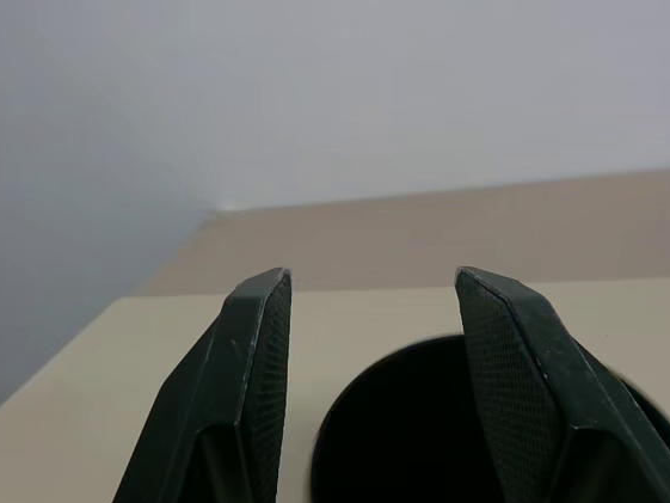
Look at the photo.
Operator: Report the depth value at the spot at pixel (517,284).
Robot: about 8cm
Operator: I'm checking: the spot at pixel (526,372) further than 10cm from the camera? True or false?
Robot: false
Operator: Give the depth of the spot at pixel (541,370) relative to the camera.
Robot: about 6cm
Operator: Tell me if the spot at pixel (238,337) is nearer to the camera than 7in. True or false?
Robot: true
